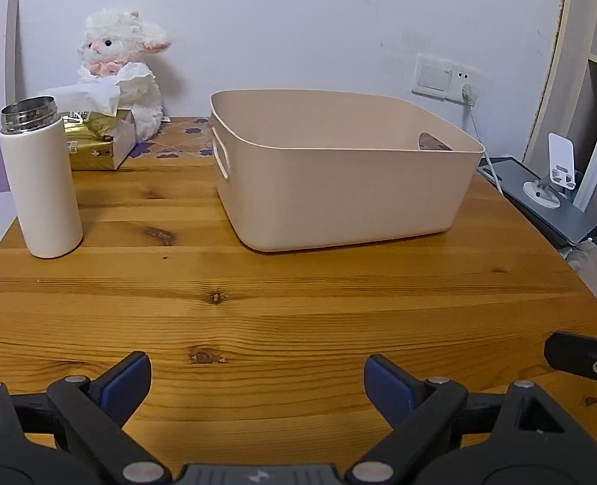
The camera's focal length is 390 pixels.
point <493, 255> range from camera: 453mm.
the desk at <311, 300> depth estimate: 346mm.
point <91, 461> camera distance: 60mm.
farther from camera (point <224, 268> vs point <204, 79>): Point <204, 79>.
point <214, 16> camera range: 615mm.
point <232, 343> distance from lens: 294mm.
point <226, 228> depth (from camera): 421mm.
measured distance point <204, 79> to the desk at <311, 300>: 529mm.
